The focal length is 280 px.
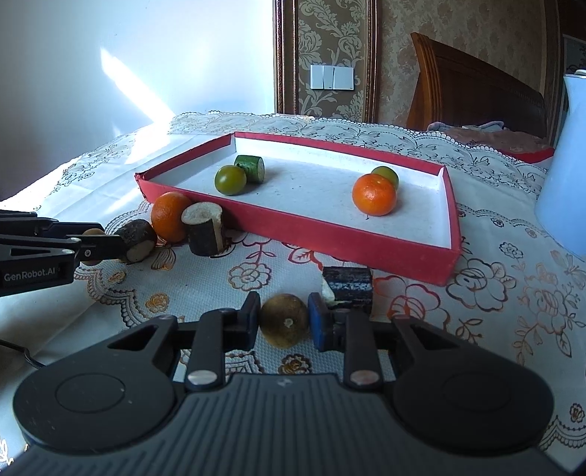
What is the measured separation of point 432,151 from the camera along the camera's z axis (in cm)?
45.7

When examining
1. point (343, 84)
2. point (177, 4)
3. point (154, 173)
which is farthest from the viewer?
point (343, 84)

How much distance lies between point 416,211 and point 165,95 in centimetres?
87.4

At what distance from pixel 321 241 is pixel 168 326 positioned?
0.146m

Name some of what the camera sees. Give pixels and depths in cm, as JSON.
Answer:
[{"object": "dark cane chunk", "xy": [347, 287], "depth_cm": 14.8}, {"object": "green fruit", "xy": [230, 180], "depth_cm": 28.3}, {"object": "orange mandarin", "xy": [374, 194], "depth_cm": 24.5}]

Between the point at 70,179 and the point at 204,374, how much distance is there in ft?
1.652

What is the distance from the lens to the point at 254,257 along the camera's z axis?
216 mm

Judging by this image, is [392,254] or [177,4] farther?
[177,4]

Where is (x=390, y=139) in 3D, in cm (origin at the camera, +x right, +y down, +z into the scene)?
(19.4, -19.4, 49.9)

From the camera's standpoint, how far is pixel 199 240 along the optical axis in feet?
0.685

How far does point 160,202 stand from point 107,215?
0.387 feet

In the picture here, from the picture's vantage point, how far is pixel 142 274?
7.77 inches

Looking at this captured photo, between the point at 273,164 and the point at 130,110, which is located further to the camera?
the point at 130,110

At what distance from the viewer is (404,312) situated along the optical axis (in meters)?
0.170

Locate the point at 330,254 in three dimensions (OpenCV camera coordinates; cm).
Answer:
(2.9, 1.3, 21.5)

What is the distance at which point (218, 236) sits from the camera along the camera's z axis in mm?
214

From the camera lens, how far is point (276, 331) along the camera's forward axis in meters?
0.121

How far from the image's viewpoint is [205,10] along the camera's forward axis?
0.635 meters
